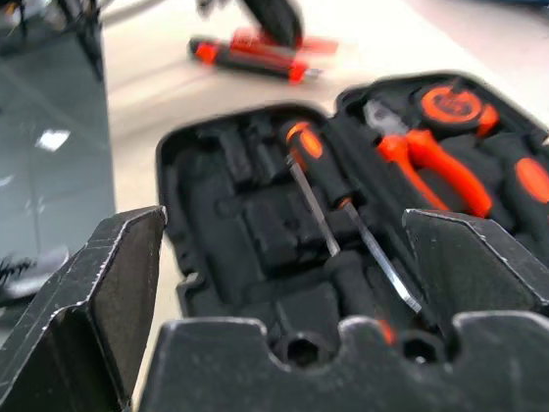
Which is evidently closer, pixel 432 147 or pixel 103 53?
pixel 432 147

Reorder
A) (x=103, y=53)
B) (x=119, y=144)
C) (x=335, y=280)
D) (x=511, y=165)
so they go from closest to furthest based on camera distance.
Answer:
(x=335, y=280) → (x=511, y=165) → (x=119, y=144) → (x=103, y=53)

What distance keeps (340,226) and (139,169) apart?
0.191 m

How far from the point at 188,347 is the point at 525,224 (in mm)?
267

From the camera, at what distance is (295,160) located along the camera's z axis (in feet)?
0.982

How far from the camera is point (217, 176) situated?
305 mm

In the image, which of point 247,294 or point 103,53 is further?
point 103,53

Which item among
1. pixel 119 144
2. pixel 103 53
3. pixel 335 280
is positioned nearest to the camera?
pixel 335 280

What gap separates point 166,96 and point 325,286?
284 millimetres

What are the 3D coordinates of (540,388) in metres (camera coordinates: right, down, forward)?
(0.031, 0.022, 0.046)

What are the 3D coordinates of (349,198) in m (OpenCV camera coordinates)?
(0.052, -0.005, 0.270)

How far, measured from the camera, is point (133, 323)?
0.073 metres

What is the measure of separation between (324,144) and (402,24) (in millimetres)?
291

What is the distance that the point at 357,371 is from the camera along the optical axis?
0.157ft

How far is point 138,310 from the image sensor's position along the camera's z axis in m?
0.076

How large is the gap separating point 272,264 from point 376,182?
0.094 metres

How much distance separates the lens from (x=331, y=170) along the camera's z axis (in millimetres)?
285

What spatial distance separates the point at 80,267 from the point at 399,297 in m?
0.201

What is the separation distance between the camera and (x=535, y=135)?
0.985 ft

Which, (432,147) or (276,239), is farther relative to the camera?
(432,147)

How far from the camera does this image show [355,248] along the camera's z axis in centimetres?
25.3

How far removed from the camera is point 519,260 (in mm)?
67

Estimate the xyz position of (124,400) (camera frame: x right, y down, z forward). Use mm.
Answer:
(-27, 35, 67)
